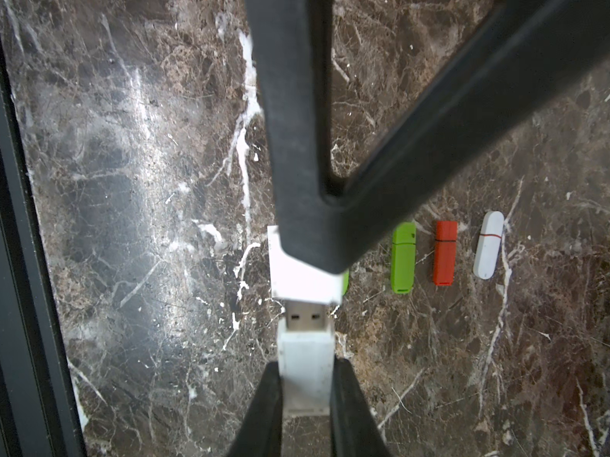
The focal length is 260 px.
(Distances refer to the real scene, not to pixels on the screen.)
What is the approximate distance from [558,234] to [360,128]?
229 mm

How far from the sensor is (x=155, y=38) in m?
0.190

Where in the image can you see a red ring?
(488,244)

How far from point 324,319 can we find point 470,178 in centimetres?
22.5

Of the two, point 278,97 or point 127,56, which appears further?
point 127,56

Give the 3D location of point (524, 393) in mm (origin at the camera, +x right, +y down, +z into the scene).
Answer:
(233, 163, 272)

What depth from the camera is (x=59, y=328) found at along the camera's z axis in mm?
202

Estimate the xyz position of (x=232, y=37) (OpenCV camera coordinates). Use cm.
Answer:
(-5.5, -13.6, 19.7)

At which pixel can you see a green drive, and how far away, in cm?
(403, 257), 22.6 cm

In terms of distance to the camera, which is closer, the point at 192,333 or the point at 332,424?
the point at 332,424

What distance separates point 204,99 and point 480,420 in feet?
1.265

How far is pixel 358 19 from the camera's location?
0.683 feet

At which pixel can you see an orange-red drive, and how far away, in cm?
(445, 253), 23.2 cm

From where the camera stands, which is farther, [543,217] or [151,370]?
[543,217]

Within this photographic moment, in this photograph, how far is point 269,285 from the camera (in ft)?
0.723

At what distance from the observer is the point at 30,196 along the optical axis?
19.0cm

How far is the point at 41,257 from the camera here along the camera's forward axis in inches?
7.70

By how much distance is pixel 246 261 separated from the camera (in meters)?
0.216

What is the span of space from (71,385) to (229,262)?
153 millimetres

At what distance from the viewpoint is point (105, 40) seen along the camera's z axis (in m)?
0.186
